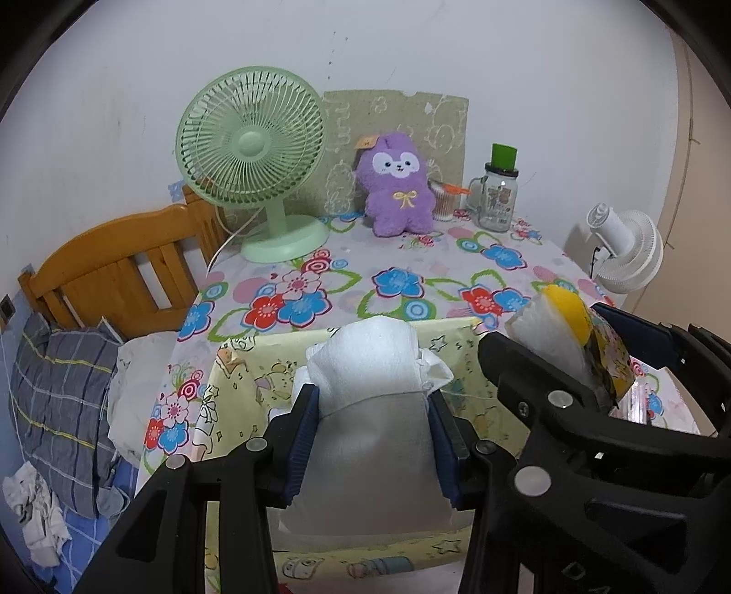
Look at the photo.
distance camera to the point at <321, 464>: 9.8 cm
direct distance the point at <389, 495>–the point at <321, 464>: 2.9 cm
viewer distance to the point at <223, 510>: 4.6 cm
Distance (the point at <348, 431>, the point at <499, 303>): 33.5 cm
